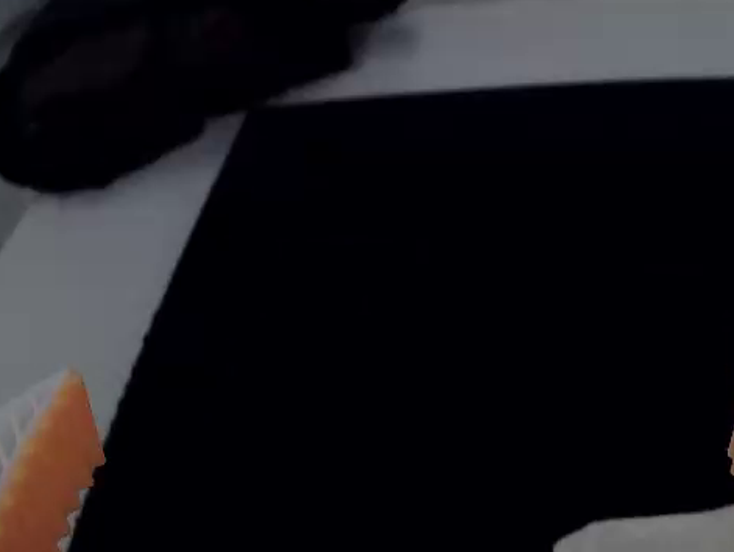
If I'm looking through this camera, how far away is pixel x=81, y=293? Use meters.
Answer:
approx. 0.635 meters
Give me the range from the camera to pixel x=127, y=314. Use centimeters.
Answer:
approx. 60.4 centimeters
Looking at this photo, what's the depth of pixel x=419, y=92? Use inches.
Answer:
approx. 30.4 inches
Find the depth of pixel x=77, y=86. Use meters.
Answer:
approx. 0.709 meters
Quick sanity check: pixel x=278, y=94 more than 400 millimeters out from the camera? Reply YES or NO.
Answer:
YES
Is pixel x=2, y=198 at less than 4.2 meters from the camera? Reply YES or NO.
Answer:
YES
